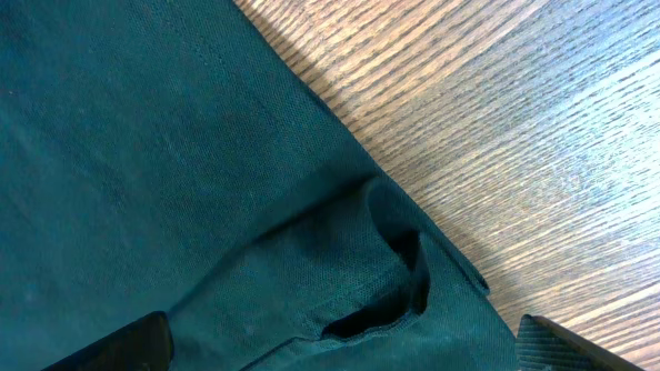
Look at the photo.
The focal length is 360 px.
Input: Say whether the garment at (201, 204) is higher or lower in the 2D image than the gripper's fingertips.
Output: higher
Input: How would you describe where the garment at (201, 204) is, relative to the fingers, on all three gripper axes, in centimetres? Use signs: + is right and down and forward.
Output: -6.1, -0.9, +5.9
